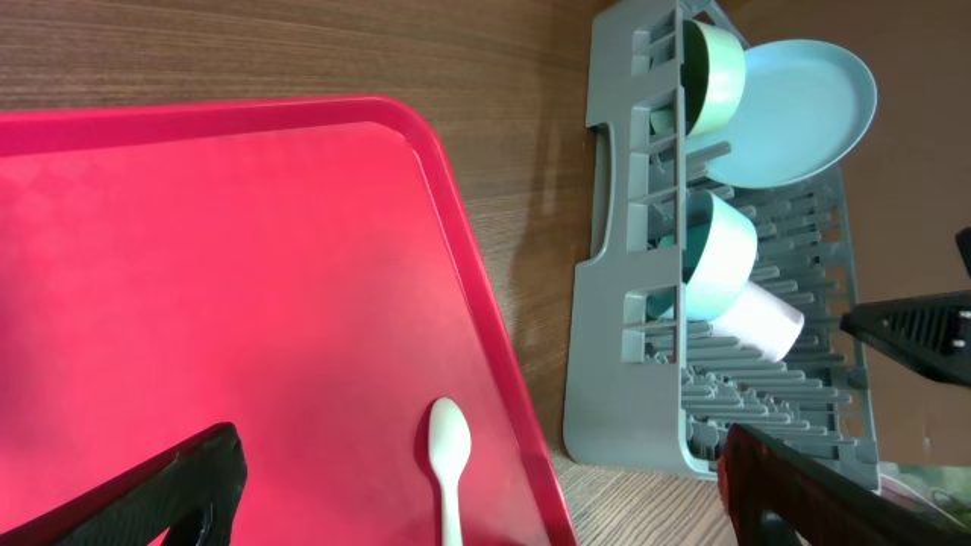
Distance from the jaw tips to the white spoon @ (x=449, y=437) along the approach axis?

Roughly 17.2 centimeters ahead of the tips.

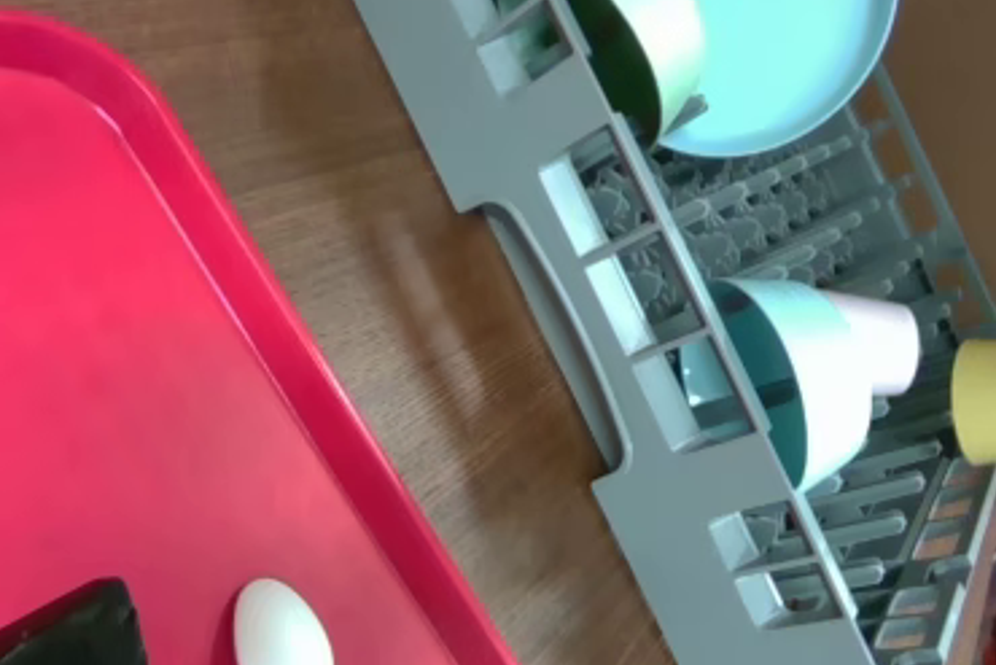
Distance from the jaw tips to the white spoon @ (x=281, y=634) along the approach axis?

Roughly 14.3 centimeters ahead of the tips.

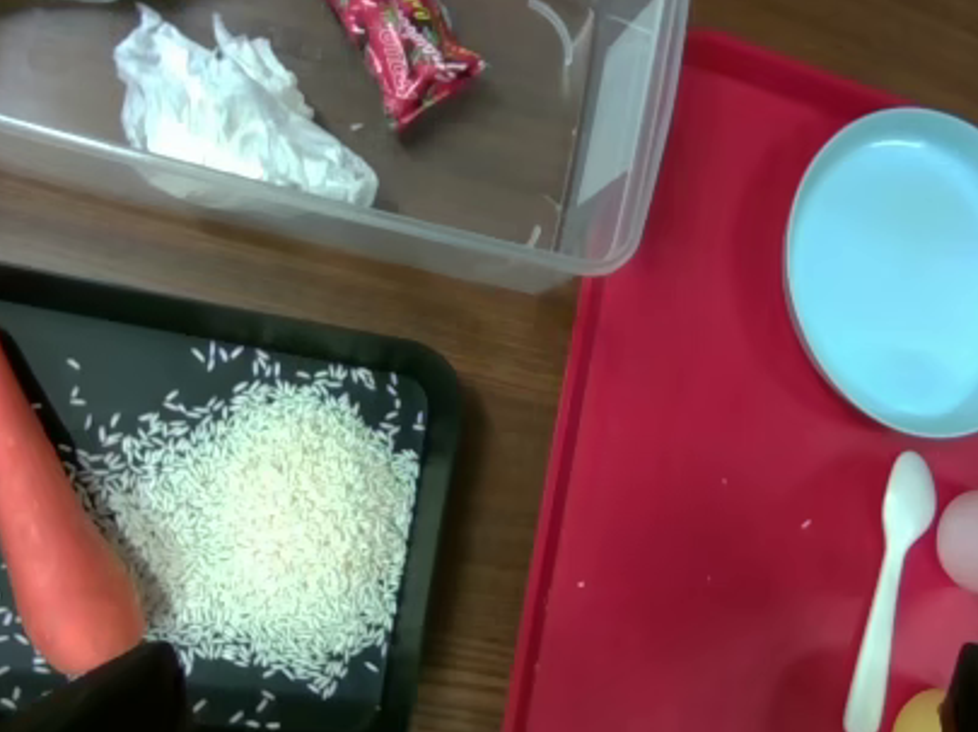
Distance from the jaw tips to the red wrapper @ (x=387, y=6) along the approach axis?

Roughly 32.2 centimeters ahead of the tips.

